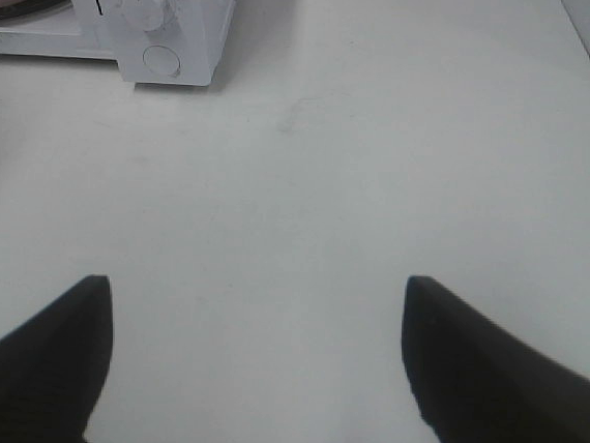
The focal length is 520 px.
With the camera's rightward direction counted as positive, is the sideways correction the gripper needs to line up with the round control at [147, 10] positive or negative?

Negative.

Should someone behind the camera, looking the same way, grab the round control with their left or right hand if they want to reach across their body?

Right.

